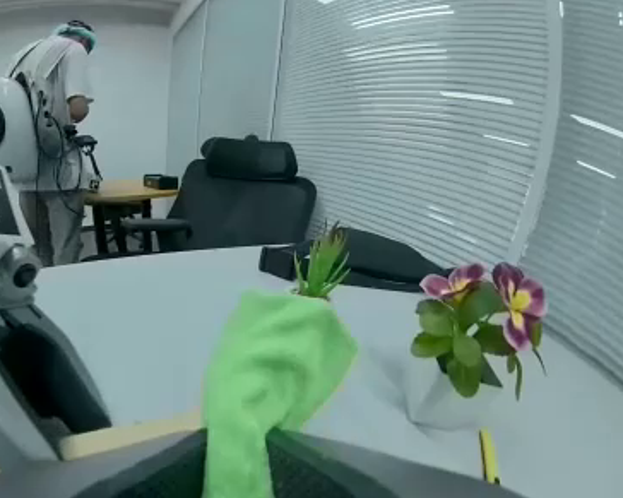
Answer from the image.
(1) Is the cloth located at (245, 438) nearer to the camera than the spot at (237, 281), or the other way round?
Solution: The cloth located at (245, 438).
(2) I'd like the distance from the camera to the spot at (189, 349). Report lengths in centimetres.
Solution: 23.0 cm.
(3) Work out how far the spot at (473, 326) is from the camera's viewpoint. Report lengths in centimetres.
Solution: 18.4 cm.
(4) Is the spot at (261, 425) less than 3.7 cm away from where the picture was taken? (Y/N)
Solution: N.
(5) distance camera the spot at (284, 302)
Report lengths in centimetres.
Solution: 12.6 cm.
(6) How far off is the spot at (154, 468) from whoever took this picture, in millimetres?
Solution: 49 mm.
